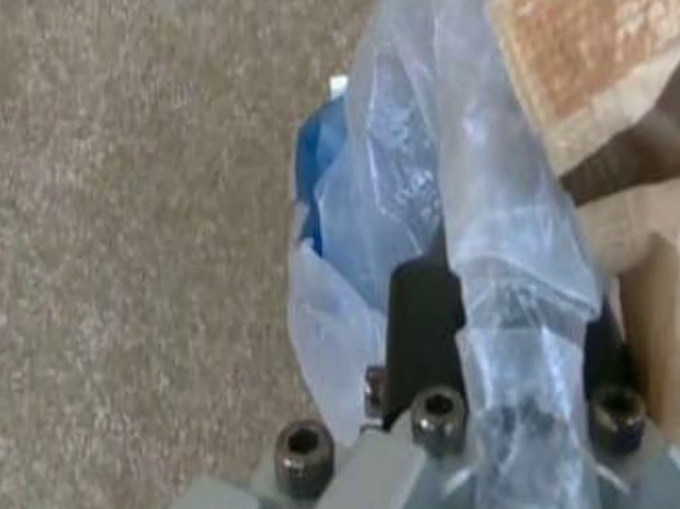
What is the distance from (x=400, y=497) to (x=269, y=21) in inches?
12.70

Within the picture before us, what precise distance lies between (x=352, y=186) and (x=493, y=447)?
75mm

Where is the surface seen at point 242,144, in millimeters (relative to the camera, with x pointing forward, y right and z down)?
(361, -50, -43)

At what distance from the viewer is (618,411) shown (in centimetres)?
10.1

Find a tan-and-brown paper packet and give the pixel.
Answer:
(646,109)

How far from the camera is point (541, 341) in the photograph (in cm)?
10.2

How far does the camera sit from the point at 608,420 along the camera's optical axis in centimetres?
9.7

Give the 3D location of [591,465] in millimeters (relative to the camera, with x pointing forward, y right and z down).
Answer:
(95, 37, 23)

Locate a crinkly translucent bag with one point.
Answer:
(506, 167)

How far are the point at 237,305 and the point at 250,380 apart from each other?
2.9cm

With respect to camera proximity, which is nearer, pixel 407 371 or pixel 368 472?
pixel 368 472

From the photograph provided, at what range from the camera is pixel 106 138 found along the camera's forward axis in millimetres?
352

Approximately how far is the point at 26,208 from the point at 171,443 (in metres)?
0.109

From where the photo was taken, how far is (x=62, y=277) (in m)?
0.335

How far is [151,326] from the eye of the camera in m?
0.335

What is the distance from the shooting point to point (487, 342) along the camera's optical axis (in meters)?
0.103

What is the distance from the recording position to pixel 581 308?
0.344ft

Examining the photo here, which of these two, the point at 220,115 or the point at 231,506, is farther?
the point at 220,115
